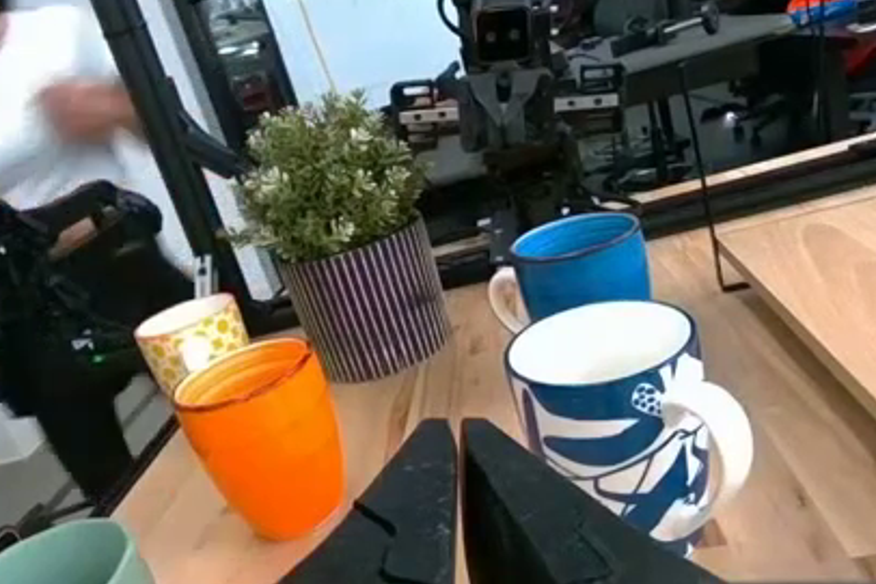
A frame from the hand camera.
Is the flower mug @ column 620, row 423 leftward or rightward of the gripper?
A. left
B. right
B
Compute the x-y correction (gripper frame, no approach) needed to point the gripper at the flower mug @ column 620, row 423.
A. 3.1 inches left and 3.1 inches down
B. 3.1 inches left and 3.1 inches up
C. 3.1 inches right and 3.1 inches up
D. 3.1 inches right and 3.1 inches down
D
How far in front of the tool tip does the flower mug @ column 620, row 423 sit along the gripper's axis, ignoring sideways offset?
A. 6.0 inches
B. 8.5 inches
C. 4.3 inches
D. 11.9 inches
A
